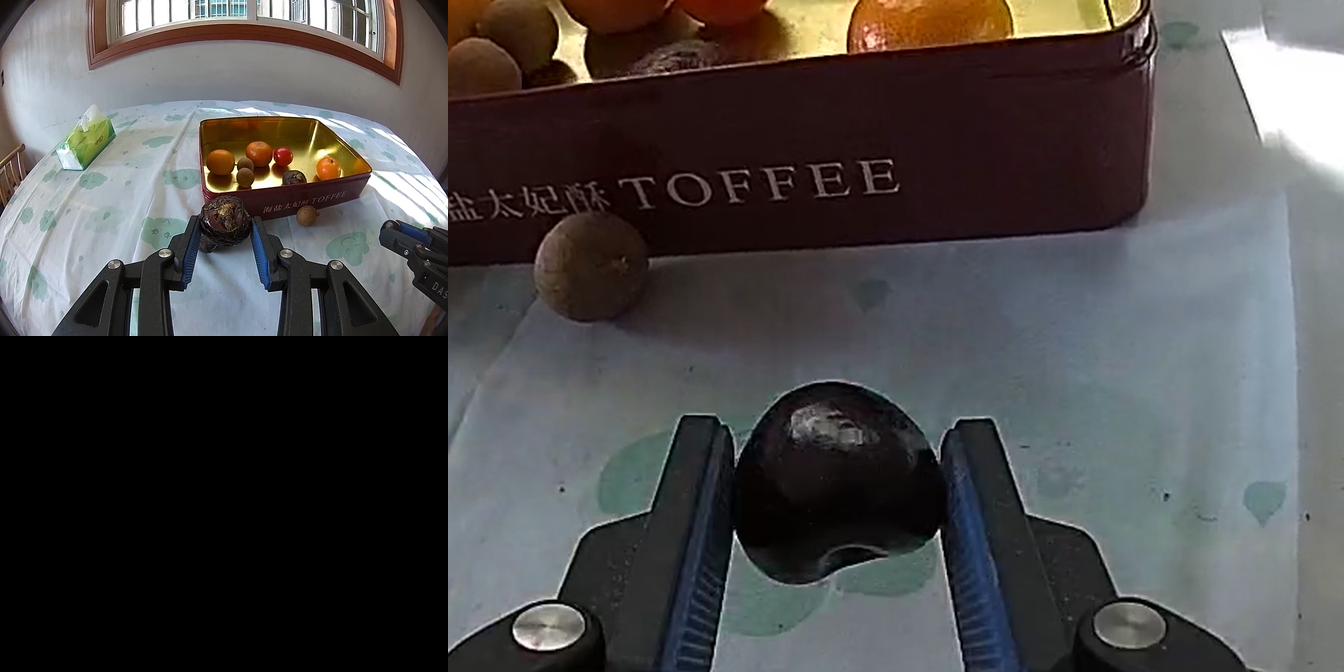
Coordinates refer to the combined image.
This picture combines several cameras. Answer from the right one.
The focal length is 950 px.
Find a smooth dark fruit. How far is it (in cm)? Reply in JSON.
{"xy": [836, 504], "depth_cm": 11.0}
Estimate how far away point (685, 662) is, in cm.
7.9
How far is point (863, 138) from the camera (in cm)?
19.0
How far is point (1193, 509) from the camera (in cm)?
15.3
